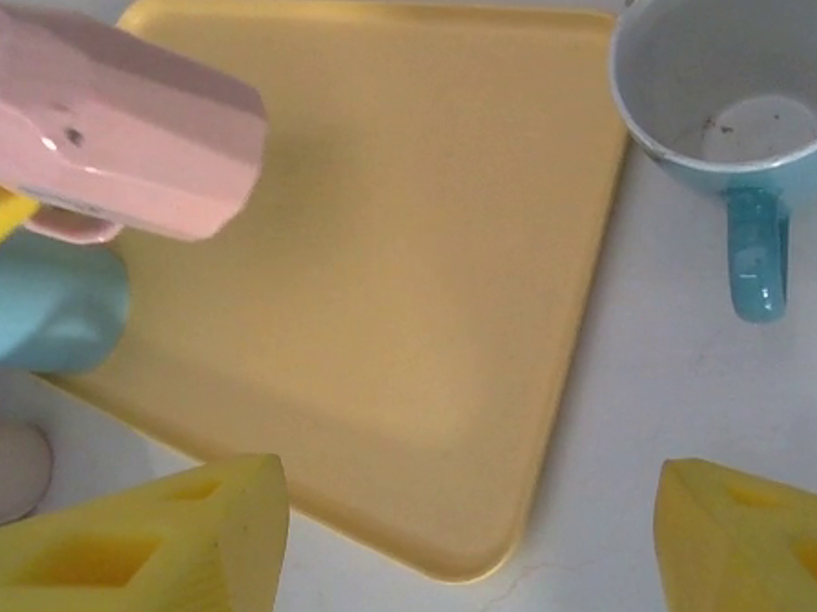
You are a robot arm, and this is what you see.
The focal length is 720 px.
With equal real widths, which would appear narrower in the image: the light blue mug near (41, 306) or the teal-handled mug near (754, 46)?
the light blue mug
Viewing this photo on a small screen that starts at the top and scrolls down, which of the teal-handled mug near (754, 46) or the handle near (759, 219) comes into view last?
the handle
If the light blue mug near (41, 306) should be pushed away from the teal-handled mug near (754, 46), do the fingers go on its right or left side in the camera image?
right
Moving sideways, through which edge could the light blue mug near (41, 306) leave the frame after the shorter trip: right or left?
left
Is the claim 'the light blue mug near (41, 306) is nearer the camera than the teal-handled mug near (754, 46)' true?
no
